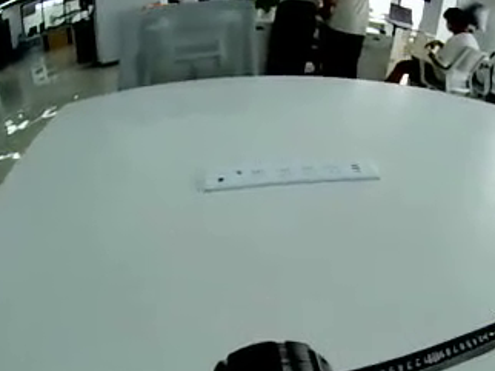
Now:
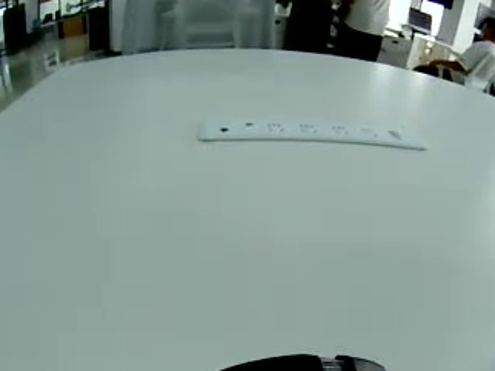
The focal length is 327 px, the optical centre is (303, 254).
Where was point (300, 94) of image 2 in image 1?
[280, 132]
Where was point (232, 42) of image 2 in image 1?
[219, 68]
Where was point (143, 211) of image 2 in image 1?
[173, 252]
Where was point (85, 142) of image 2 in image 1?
[112, 192]
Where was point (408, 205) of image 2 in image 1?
[359, 231]
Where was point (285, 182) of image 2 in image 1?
[269, 222]
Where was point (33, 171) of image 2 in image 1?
[75, 220]
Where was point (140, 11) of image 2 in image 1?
[132, 44]
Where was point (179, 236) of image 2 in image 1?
[200, 269]
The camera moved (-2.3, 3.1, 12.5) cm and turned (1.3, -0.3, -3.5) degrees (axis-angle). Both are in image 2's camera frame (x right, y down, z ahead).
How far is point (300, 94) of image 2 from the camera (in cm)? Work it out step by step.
In image 1: (280, 132)
Lens distortion: too large to triangulate
Depth by eye ≈ 47.4 cm
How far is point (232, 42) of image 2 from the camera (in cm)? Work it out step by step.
In image 1: (219, 68)
Lens distortion: too large to triangulate
Depth by eye ≈ 80.0 cm
